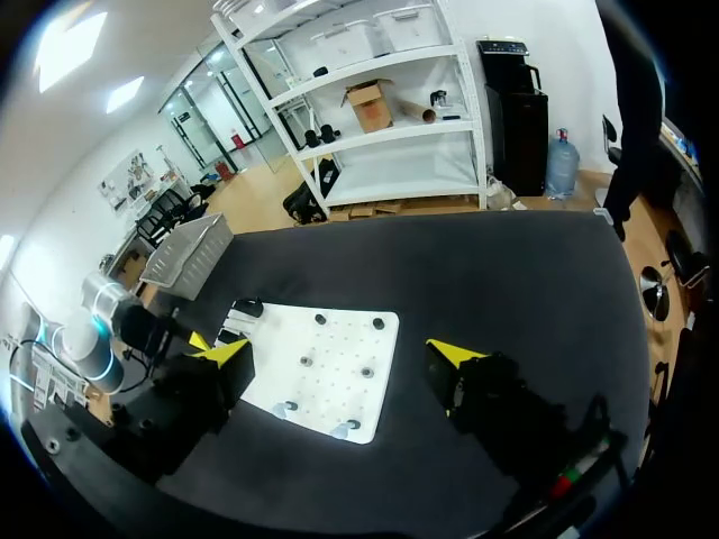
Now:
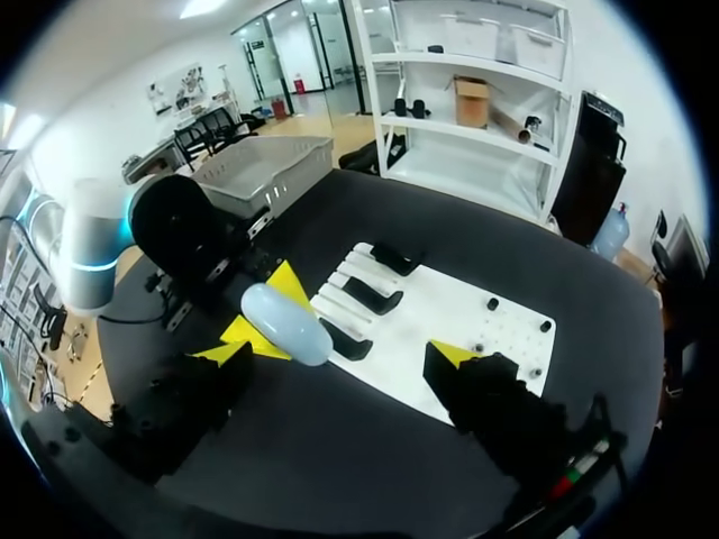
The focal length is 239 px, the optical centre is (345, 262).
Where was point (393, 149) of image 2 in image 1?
[326, 177]
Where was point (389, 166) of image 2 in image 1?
[325, 195]
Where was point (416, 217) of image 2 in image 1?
[280, 259]
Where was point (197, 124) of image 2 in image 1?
[152, 210]
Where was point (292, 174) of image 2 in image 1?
[198, 255]
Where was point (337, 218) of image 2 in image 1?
[231, 280]
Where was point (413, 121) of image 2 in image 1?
[327, 147]
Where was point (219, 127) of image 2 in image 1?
[174, 206]
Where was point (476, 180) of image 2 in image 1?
[408, 175]
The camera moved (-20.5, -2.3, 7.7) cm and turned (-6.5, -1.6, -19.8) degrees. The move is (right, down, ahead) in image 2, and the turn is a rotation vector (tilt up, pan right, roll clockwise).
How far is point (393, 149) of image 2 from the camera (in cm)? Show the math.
Match in image 1: (326, 177)
Lens distortion: too large to triangulate
Depth ≈ 168.9 cm
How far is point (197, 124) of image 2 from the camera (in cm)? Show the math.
Match in image 1: (152, 210)
Lens distortion: too large to triangulate
Depth ≈ 259.9 cm
